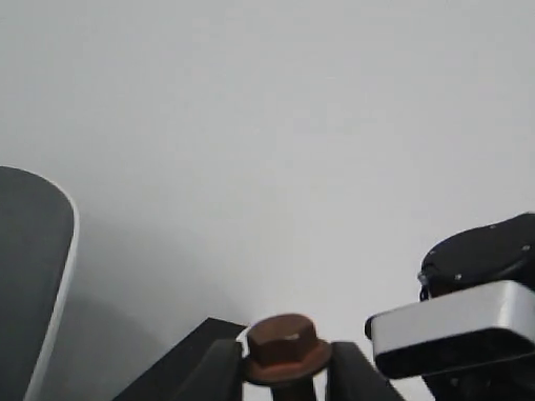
> Could you tell me the width of the rusty hex-head bolt at (289, 353)?
1.7cm.
